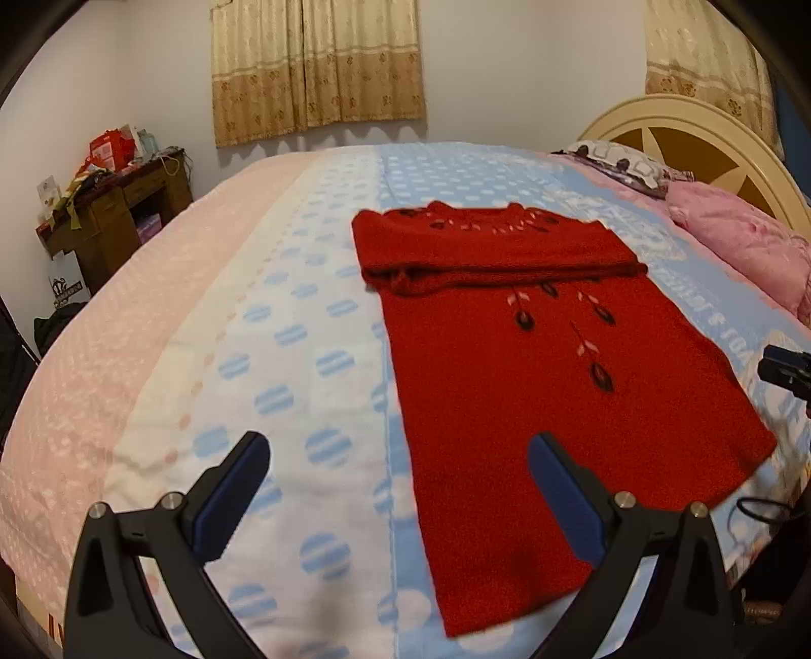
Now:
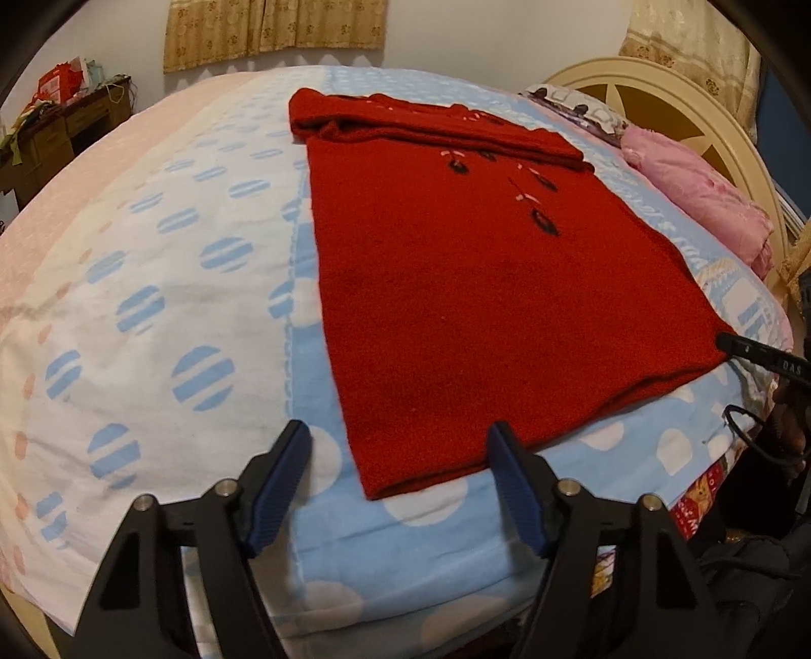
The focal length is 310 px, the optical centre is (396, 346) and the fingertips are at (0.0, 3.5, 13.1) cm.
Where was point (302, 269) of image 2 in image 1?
[397, 467]
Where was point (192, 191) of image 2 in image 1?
[278, 359]
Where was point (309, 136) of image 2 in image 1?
[382, 288]
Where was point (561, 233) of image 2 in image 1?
[617, 388]
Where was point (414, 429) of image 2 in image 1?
[484, 590]
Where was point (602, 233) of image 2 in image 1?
[655, 370]
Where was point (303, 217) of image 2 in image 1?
[392, 408]
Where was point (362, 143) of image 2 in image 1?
[433, 297]
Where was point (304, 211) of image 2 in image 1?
[391, 400]
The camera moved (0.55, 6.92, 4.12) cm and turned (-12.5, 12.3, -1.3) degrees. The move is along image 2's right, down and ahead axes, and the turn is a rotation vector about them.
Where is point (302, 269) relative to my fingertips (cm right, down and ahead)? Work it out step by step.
In image 1: (397, 467)
Lens distortion: too large to triangulate
Depth ≈ 14.0 cm
Right of the camera ≈ -4.5 cm
Down from the camera ≈ -3.6 cm
From the fingertips = (right, down, depth) - fingertips = (-4.5, -3.6, 14.0) - (0.0, 3.5, 13.1) = (-4.5, -7.1, 0.9) cm
Is that point where the fingertips would close? no
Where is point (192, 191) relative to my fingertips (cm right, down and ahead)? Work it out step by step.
In image 1: (278, 359)
Lens distortion: too large to triangulate
Depth ≈ 16.9 cm
Right of the camera ≈ -14.9 cm
Down from the camera ≈ -11.3 cm
From the fingertips = (right, down, depth) - fingertips = (-14.9, -11.3, 16.9) - (0.0, 3.5, 13.1) = (-14.9, -14.8, 3.8) cm
Is that point where the fingertips would close? no
